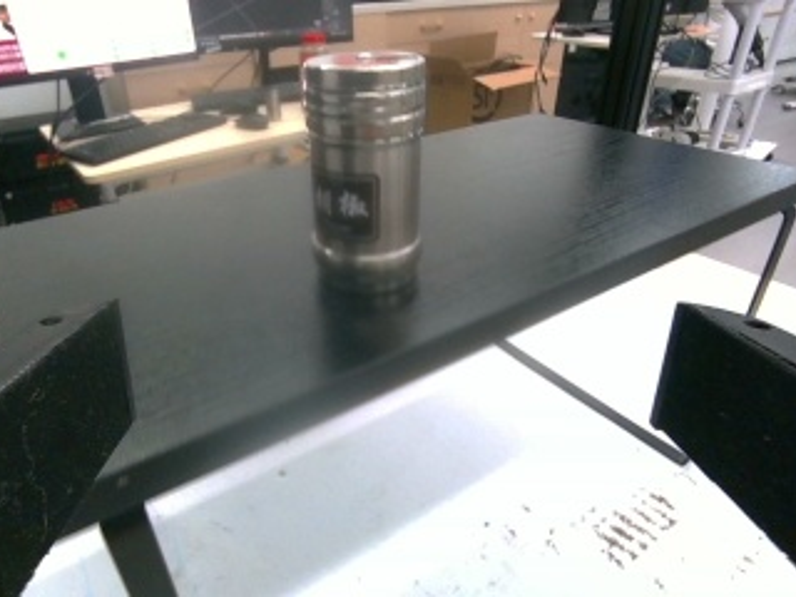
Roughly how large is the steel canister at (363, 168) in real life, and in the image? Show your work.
Actual size ~ 8.3 cm
Edges: (363, 53), (363, 294)
Apparent size = 294 - 53 = 241 px
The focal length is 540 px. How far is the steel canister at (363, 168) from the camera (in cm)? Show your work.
Distance = focal length * actual size / apparent size = 540 * 8.3 / 241 = 18.6 cm
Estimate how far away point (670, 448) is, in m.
0.407
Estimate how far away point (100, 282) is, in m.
0.221
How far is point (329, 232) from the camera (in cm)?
19.4
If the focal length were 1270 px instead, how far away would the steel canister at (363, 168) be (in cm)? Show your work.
Distance = focal length * actual size / apparent size = 1270 * 8.3 / 241 = 43.7 cm
